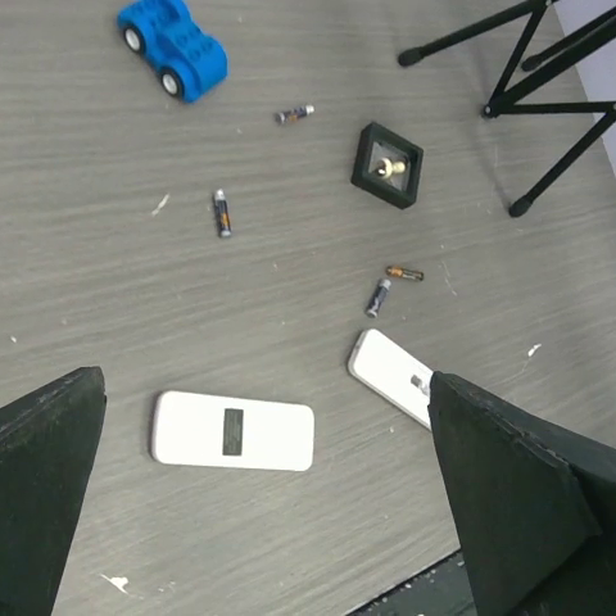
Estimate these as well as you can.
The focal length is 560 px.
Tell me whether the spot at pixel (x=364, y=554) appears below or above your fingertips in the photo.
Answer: Below.
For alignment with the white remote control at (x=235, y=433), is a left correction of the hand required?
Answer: Yep.
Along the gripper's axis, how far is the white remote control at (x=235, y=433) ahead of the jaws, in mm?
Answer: 125
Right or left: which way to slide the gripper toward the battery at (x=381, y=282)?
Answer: right
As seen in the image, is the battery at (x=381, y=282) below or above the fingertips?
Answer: Above.
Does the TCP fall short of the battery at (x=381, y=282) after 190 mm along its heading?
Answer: Yep.
